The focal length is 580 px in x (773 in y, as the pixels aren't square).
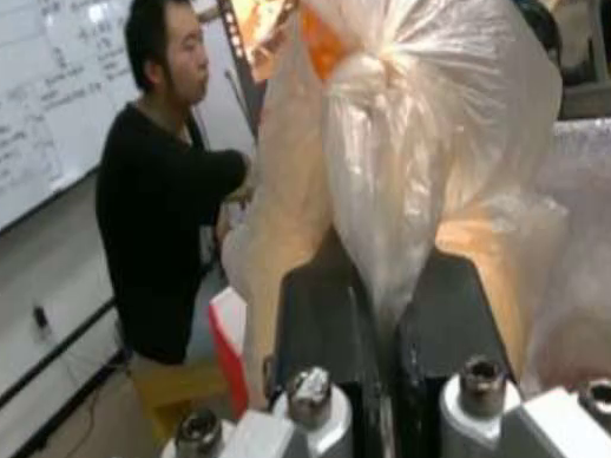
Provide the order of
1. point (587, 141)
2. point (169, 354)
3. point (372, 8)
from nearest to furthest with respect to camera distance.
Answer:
point (372, 8) → point (587, 141) → point (169, 354)

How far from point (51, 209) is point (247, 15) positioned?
1616 mm

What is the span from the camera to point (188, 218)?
1673 millimetres

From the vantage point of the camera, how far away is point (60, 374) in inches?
103.87

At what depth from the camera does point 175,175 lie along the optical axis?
164.2cm

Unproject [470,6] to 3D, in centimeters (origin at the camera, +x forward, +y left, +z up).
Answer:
(13.5, -3.9, 4.0)

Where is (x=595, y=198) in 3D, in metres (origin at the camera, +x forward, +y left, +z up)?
(0.379, -0.193, 0.015)

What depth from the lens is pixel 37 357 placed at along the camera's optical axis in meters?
2.56

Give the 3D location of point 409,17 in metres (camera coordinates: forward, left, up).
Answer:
(0.128, -0.023, 0.036)

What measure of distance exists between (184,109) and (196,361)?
22.89 inches

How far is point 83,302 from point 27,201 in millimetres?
530

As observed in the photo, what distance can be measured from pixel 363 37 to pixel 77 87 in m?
2.60

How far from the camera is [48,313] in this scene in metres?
2.60

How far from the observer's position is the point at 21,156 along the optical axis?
230.1 centimetres

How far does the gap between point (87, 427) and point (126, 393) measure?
193 mm

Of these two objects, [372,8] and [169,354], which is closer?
[372,8]

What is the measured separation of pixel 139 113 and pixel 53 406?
140.1 cm

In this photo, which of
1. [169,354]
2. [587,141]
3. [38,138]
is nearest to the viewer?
[587,141]

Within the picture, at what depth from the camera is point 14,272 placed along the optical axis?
247.3cm

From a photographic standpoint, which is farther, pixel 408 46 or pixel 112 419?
pixel 112 419

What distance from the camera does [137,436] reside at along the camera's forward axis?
2.38 meters

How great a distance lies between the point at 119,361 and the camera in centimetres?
287.0
